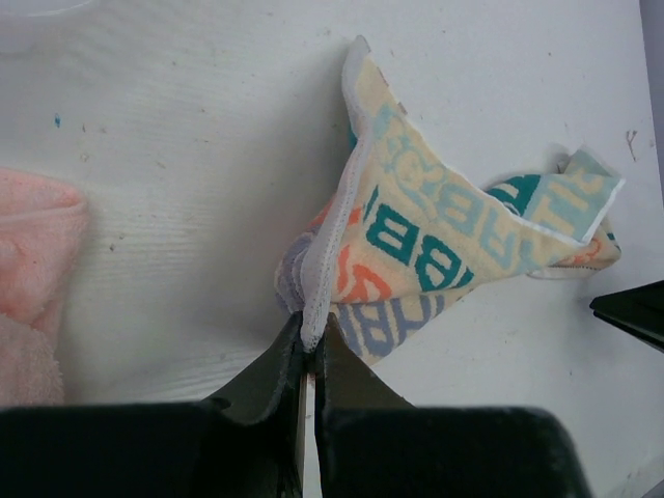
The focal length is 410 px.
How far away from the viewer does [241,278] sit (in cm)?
22.7

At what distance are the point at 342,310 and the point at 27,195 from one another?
15.7cm

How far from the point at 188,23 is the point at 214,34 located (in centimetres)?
1.5

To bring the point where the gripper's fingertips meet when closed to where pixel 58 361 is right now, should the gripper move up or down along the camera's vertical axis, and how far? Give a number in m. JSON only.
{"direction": "down", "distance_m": 0.024}

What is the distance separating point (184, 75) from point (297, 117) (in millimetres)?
70

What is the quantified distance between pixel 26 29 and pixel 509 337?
1.266 feet

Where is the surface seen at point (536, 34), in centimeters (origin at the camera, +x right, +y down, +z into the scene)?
(21.8, -23.9, 43.9)

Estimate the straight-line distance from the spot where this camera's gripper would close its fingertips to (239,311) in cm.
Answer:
9.0

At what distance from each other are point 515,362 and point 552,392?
68 millimetres

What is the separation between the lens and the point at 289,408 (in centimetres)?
7.0

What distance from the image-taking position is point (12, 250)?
15.8cm

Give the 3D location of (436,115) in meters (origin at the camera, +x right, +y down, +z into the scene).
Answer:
(0.081, -0.113, 0.333)

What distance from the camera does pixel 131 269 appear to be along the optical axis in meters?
0.197

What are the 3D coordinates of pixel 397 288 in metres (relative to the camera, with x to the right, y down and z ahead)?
(0.035, 0.022, 0.241)

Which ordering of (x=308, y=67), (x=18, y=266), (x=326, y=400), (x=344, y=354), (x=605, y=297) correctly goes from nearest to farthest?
(x=326, y=400), (x=344, y=354), (x=18, y=266), (x=308, y=67), (x=605, y=297)

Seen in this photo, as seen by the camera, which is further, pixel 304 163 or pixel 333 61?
pixel 333 61

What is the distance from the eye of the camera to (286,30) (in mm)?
261

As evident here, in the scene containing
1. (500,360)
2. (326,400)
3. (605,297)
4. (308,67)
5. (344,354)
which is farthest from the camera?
(605,297)

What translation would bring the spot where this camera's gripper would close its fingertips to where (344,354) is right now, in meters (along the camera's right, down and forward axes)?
(0.010, 0.001, -0.046)

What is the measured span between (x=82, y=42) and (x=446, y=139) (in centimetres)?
25.8

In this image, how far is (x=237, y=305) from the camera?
0.735 feet

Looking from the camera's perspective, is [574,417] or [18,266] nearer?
[18,266]

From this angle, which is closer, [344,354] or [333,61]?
[344,354]

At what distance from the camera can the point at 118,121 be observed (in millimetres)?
200

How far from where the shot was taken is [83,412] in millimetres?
33

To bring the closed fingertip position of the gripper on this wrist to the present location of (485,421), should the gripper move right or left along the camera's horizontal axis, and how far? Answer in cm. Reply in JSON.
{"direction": "right", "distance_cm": 2.0}

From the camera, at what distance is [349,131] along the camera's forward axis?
0.895 feet
